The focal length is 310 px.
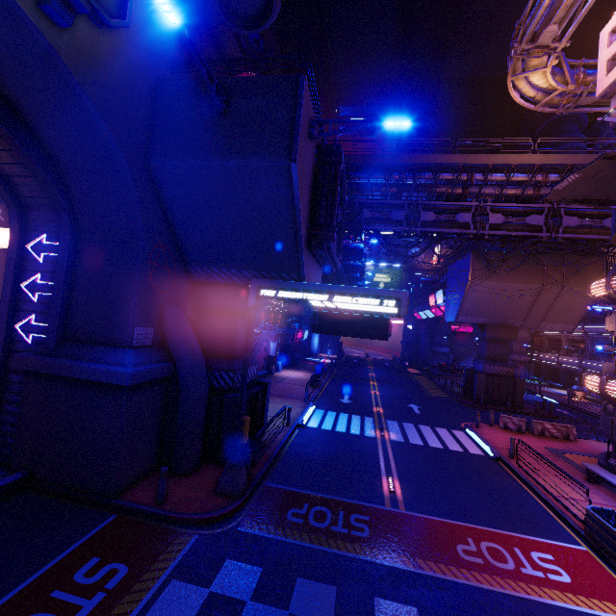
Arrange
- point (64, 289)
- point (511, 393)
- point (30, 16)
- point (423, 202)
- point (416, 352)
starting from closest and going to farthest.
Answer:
point (30, 16) → point (64, 289) → point (423, 202) → point (511, 393) → point (416, 352)

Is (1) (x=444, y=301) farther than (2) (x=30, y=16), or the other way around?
(1) (x=444, y=301)

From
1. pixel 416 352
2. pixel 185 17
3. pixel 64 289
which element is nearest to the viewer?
pixel 64 289

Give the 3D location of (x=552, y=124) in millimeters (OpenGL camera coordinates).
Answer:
(43270, 32389, -54406)

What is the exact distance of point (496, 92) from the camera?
72.3m

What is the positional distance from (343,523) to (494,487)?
756 cm

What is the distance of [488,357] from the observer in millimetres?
29562

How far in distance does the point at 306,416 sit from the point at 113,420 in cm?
1218

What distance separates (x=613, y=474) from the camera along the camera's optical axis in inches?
519

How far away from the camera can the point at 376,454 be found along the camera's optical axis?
15086 millimetres

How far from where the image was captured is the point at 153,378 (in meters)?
10.3

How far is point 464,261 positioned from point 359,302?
22.7m

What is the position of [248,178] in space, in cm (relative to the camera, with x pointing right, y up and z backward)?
(-188, 411, -977)

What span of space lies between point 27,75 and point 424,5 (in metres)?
75.5

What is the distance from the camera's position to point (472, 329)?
56.6 meters

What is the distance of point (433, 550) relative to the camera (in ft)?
29.0

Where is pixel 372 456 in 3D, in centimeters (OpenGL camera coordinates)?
(308, -715, -1480)

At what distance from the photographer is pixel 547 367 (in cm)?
4984

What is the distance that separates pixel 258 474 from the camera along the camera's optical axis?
1165 cm

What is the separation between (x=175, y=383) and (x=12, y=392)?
17.6 ft

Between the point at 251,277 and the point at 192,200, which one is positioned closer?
the point at 192,200

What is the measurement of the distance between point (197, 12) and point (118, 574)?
18261mm

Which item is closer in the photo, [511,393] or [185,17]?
[185,17]
